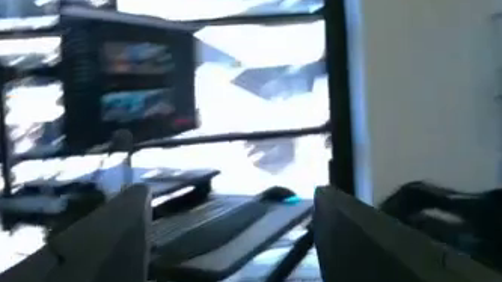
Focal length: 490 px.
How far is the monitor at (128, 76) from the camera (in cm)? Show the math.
Actual span ≈ 31.2 cm
Edges: (126, 15), (131, 131)
Apparent span = sqrt((131 - 126)^2 + (131 - 15)^2) = 116 px
Depth = focal length * actual span / apparent span = 490 * 31.2 / 116 = 131.8 cm
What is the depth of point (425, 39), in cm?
304.2
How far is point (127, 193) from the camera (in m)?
0.10
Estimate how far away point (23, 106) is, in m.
1.43
